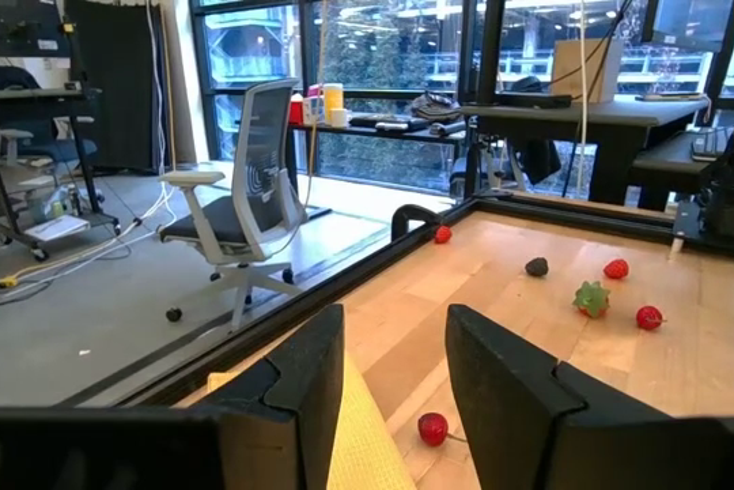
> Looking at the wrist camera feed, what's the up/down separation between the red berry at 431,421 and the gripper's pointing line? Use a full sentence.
In the end effector frame, the vertical misalignment between the approach axis and the red berry at 431,421 is 170 millimeters down.
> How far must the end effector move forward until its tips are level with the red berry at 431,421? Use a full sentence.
The fingertips would draw even with the red berry at 431,421 after a forward move of 159 millimeters.
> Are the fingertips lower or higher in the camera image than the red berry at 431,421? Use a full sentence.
In the camera image, the fingertips appear higher than the red berry at 431,421.
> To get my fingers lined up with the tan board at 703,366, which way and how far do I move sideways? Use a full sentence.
The lateral move that lines the hand up with the tan board at 703,366 is 303 millimeters to the right.
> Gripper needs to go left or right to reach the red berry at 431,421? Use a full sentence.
To grasp the red berry at 431,421, the jaws have to slide right.
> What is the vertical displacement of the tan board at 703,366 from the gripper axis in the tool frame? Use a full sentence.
Aligning the fingers with the tan board at 703,366, as seen in the wrist camera, takes a vertical move of 179 millimeters down.
